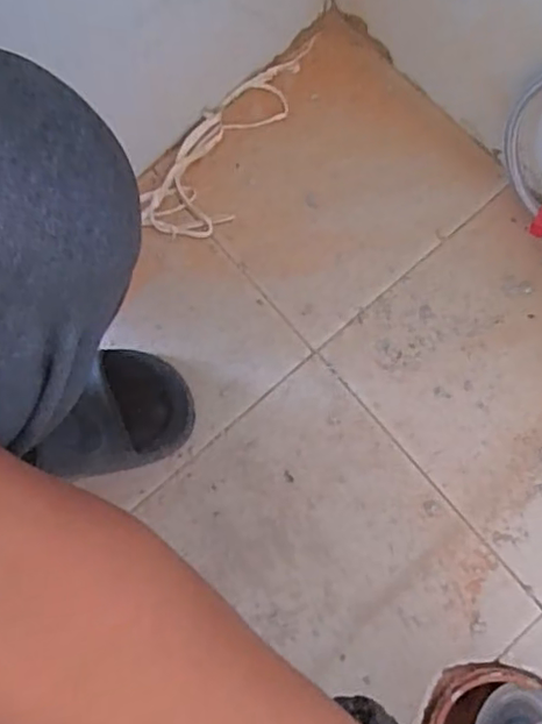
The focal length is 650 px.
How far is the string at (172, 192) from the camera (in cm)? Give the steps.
Endpoints: (314, 36), (166, 235)
True size ≈ 24.3 cm
Apparent size = √((314 - 166)² + (235 - 36)²) = 248 px
Distance = focal length · true size / apparent size = 650 · 24.3 / 248 = 63.7 cm
